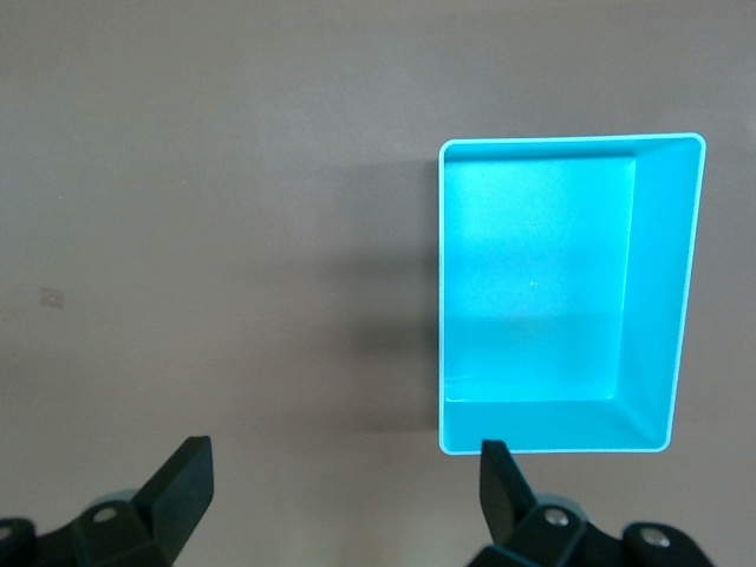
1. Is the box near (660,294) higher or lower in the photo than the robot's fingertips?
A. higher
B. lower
A.
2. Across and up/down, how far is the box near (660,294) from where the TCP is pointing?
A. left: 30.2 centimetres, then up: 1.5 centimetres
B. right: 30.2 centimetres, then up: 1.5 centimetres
B.
